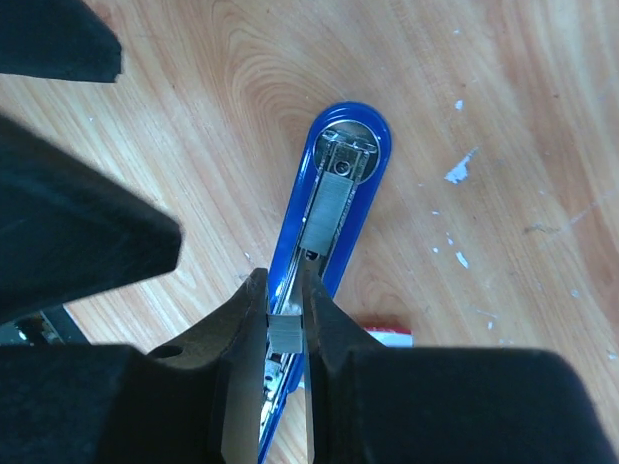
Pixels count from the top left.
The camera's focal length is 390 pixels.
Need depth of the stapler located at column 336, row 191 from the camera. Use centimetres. about 16.1 centimetres
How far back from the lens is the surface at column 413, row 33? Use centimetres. about 15.7 centimetres
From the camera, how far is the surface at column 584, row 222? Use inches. about 6.8 inches
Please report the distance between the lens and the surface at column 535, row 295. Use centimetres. about 18.5 centimetres
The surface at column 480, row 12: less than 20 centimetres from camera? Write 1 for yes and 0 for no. 1
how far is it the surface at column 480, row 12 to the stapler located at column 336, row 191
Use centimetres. about 9.0 centimetres
